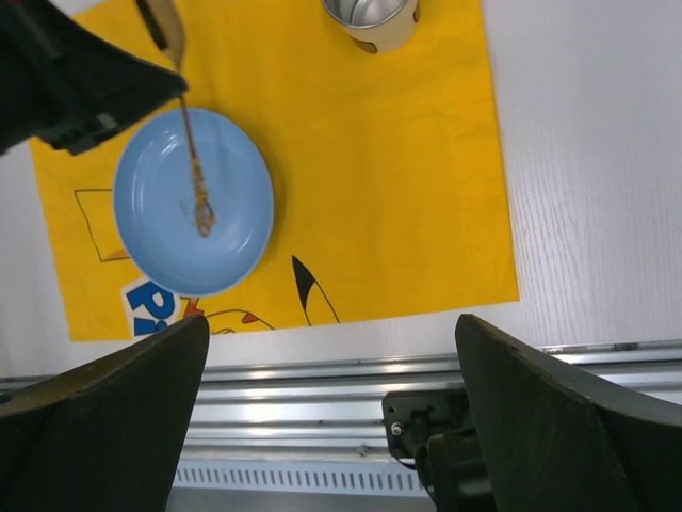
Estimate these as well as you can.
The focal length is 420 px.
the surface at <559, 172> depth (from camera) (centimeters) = 37.0
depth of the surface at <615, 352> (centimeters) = 38.4
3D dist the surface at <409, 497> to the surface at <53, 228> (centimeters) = 54.0
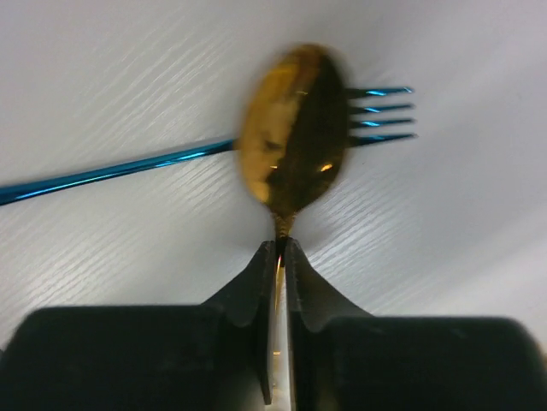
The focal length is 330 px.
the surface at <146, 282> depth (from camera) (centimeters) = 15.4
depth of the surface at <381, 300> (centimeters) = 15.7
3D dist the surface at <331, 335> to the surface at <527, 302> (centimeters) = 17.4
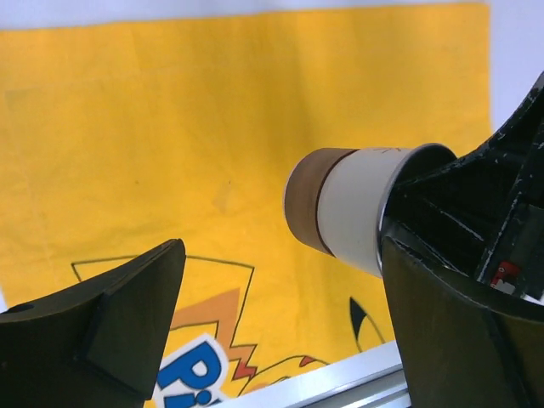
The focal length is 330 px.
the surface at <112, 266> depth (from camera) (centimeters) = 31.1
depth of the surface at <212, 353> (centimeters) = 35.4
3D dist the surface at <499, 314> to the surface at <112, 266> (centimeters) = 31.8
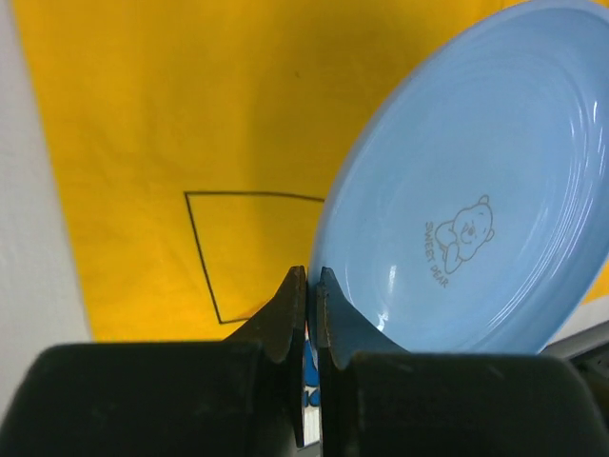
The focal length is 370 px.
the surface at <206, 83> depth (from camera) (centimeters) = 19.5
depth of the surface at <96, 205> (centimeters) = 19.1
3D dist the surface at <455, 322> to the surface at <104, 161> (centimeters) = 20.9
